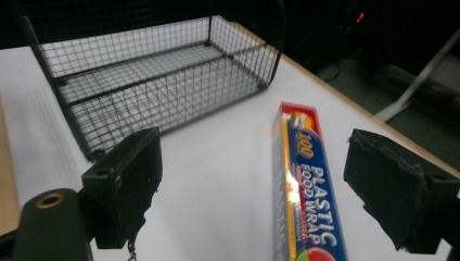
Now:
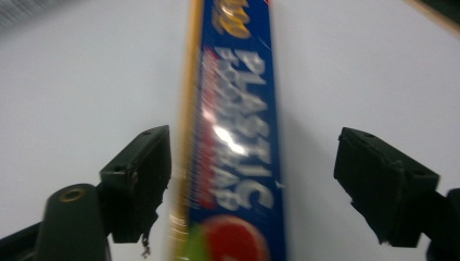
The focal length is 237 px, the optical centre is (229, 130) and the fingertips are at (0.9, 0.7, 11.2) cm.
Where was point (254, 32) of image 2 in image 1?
[315, 152]
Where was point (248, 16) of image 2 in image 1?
[312, 144]
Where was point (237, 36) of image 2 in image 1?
[307, 154]
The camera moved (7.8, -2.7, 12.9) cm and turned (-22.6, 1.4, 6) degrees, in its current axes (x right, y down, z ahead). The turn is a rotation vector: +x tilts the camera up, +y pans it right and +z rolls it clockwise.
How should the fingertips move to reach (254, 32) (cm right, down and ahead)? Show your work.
In image 1: (315, 152)
Lens distortion: small
Corrected for the turn = (315, 152) rotated by (22.6, -1.4, -6) degrees = (309, 47)
Disparity in x = 309 - 254 = 55 px
Pixels from centre = 309 - 229 = 80 px
Depth = (focal length · move right - pixels from centre · move ahead) / disparity = (237 · 7.8 - 80 · 12.9) / 55 = (1848.6 - 1032) / 55 = 816.6 / 55 = 14.8 cm
Right of the camera = (x - centre x) · depth / focal length = (254 - 229) · 14.8 / 237 = 1.6 cm
Down from the camera = (y - centre y) · depth / focal length = (32 - 130) · 14.8 / 237 = -6.1 cm
Offset = (right, down, depth) - fingertips = (1.6, -6.1, 14.8) - (0.9, 0.7, 11.2) = (0.7, -6.8, 3.6) cm
Between the fingers? no
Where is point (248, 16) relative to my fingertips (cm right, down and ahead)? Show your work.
In image 1: (312, 144)
Lens distortion: small
Corrected for the turn = (312, 144) rotated by (22.6, -1.4, -6) degrees = (307, 39)
Disparity in x = 307 - 248 = 59 px
Pixels from centre = 307 - 229 = 78 px
Depth = (focal length · move right - pixels from centre · move ahead) / disparity = (237 · 7.8 - 78 · 12.9) / 59 = (1848.6 - 1006.2) / 59 = 842.4 / 59 = 14.3 cm
Right of the camera = (x - centre x) · depth / focal length = (248 - 229) · 14.3 / 237 = 1.1 cm
Down from the camera = (y - centre y) · depth / focal length = (16 - 130) · 14.3 / 237 = -6.9 cm
Offset = (right, down, depth) - fingertips = (1.1, -6.9, 14.3) - (0.9, 0.7, 11.2) = (0.2, -7.6, 3.1) cm
Between the fingers? no
